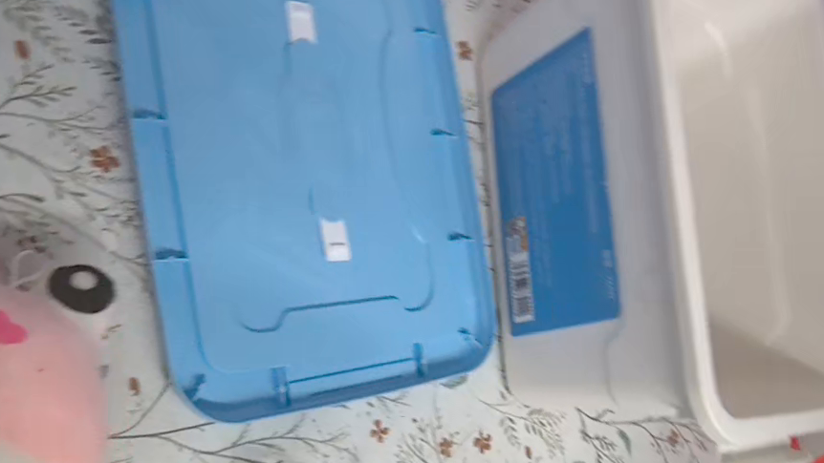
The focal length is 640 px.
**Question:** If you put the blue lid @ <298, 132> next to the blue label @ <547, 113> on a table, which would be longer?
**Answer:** the blue lid

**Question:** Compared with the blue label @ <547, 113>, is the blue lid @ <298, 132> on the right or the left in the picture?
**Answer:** left

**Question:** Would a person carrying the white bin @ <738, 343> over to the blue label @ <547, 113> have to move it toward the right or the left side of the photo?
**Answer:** left

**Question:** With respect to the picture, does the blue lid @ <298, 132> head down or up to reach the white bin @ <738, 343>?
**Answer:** down

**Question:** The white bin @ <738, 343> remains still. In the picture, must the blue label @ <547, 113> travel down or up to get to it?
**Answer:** down

